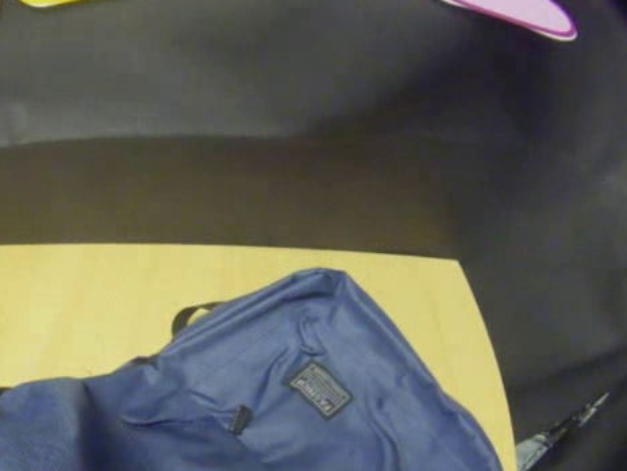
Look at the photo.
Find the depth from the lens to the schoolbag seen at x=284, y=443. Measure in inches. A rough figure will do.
11 in
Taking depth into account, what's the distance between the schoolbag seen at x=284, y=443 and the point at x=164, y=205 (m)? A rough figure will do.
0.30 m
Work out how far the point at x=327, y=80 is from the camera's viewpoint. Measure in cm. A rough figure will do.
37 cm
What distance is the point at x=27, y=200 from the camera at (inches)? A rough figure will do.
17 in
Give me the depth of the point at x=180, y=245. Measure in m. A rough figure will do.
0.49 m
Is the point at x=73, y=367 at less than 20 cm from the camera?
No
